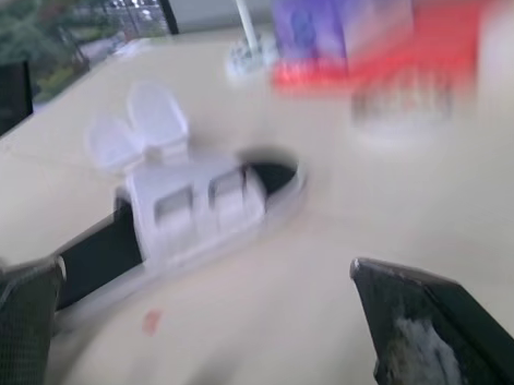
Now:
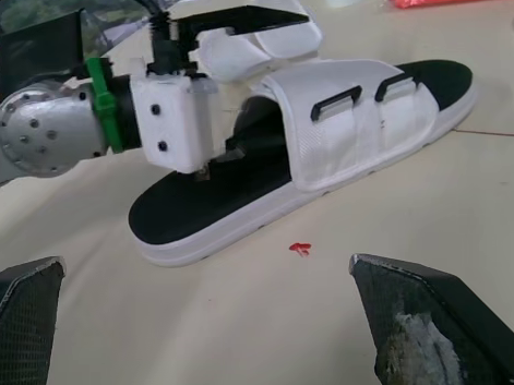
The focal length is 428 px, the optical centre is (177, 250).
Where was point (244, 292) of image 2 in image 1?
[99, 358]
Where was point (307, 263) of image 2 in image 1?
[149, 333]
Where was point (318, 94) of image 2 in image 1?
[159, 190]
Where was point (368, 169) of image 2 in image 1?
[210, 248]
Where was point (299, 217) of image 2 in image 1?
[153, 290]
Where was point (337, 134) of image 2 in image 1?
[178, 223]
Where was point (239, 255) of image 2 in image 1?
[102, 324]
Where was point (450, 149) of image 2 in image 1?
[276, 231]
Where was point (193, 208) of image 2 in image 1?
[68, 282]
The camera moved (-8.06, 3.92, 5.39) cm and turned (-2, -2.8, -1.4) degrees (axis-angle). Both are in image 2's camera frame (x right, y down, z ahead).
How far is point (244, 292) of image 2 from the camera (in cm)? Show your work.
Match in image 1: (99, 358)
Lens distortion: small
Without the rotation = (99, 358) rotated by (2, 2.8, 1.4) degrees = (119, 340)
Shift in x = 119 - 244 = -125 px
Pixels from centre = 119 - 177 = -58 px
Depth = (focal length · move right - pixels from centre · move ahead) / shift = (428 · (-8.06) - (-58) · 5.39) / (-125) = (-3449.68 - (-312.62)) / (-125) = -3137.06 / (-125) = 25.1 cm
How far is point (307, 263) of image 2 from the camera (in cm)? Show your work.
Match in image 1: (149, 333)
Lens distortion: small
Without the rotation = (149, 333) rotated by (2, 2.8, 1.4) degrees = (168, 317)
Shift in x = 168 - 307 = -139 px
Pixels from centre = 168 - 177 = -9 px
Depth = (focal length · move right - pixels from centre · move ahead) / shift = (428 · (-8.06) - (-9) · 5.39) / (-139) = (-3449.68 - (-48.51)) / (-139) = -3401.17 / (-139) = 24.5 cm
